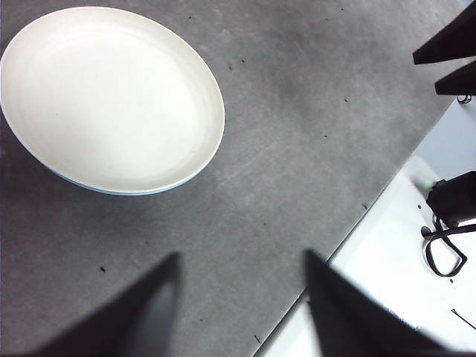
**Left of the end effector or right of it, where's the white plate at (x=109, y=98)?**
left

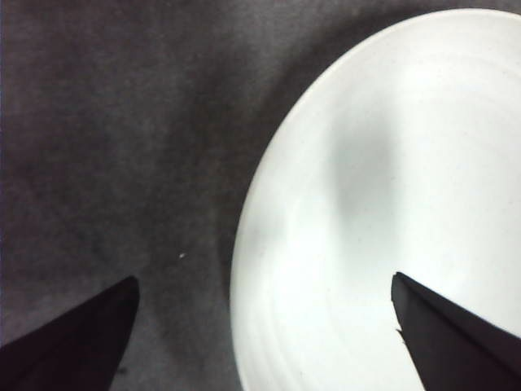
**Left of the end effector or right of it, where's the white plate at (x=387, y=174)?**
right

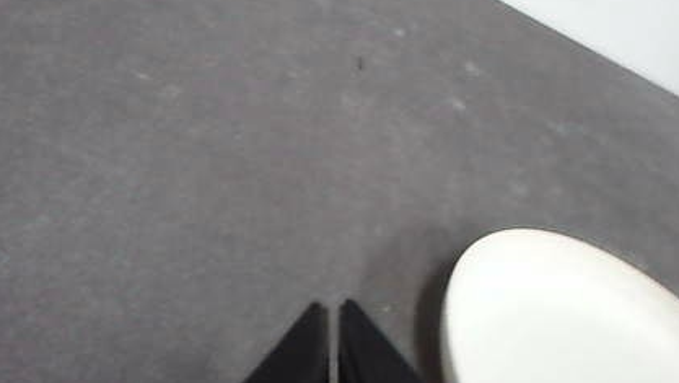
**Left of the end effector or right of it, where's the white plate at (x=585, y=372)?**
right

